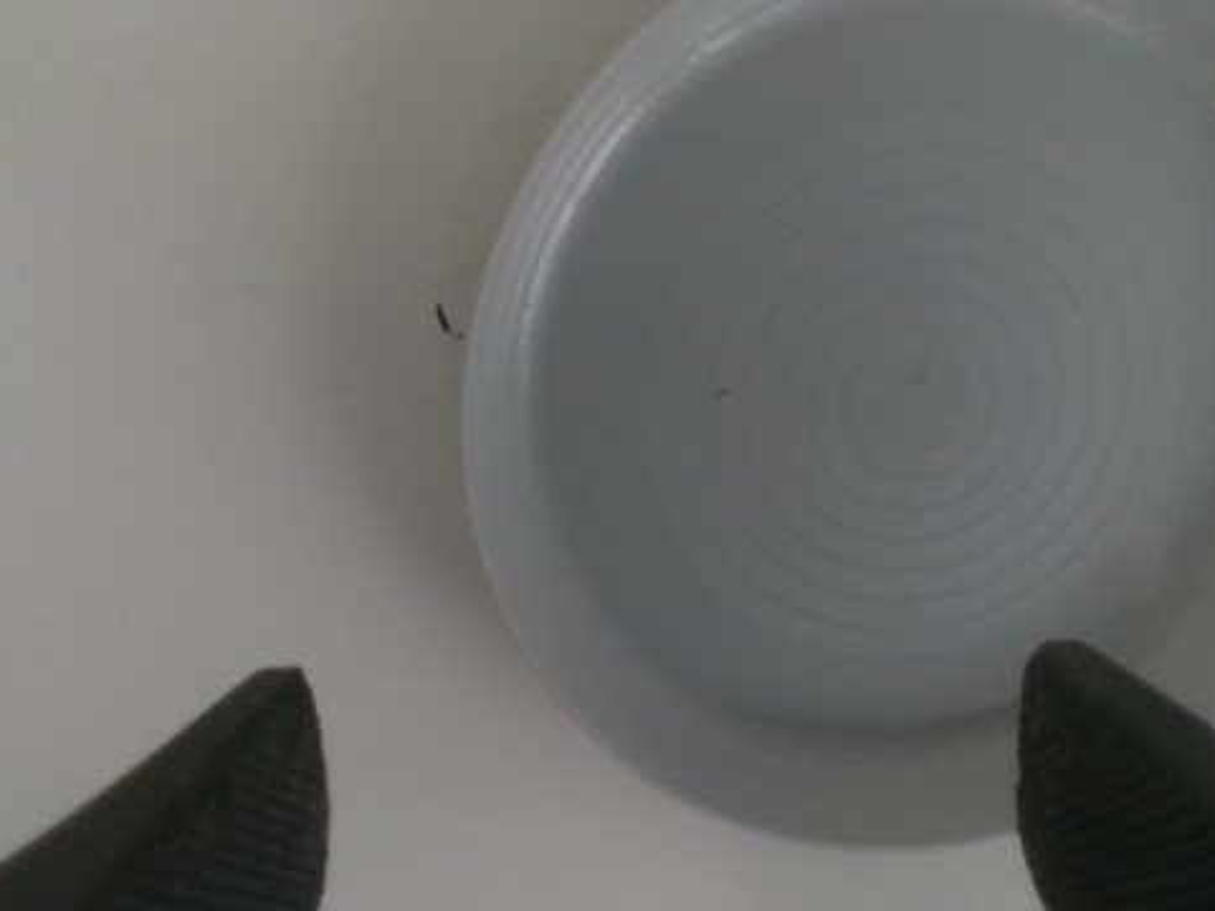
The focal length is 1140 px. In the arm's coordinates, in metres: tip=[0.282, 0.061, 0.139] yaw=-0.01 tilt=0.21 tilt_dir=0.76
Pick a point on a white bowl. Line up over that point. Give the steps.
White bowl: pixel (940, 327)
Going straight down, the gripper lands at: (578, 492)
Gap right in the picture ≈ 0.073 m
Gap up in the picture ≈ 0.030 m
Picture right, in the arm's axes = (cos(yaw), sin(yaw)) = (cos(-0.01), sin(-0.01)) = (1.000, -0.010)
Picture up, in the arm's axes = (-sin(yaw), cos(yaw)) = (0.010, 1.000)
Move = gap right × picture right + gap up × picture up = 0.073 × (1.000, -0.010) + 0.030 × (0.010, 1.000) = (0.073, 0.029) m
New position = tip + move = (0.282, 0.061) + (0.073, 0.029) = (0.355, 0.090) m
Length of the move = √(0.073² + 0.029²) = 0.079 m
Lined up already (within 0.02 m)? 0.079 ≥ 0.02, so no
